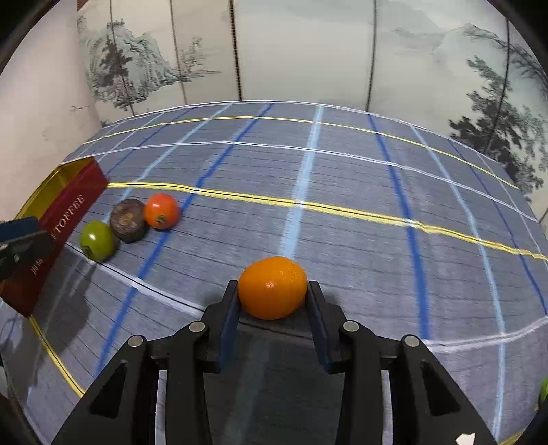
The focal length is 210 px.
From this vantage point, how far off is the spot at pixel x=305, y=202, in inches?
About 7.2 inches.
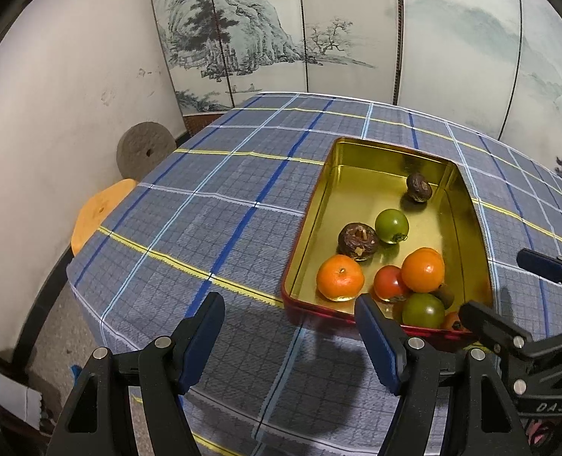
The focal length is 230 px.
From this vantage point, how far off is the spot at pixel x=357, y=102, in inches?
About 20.6 inches.
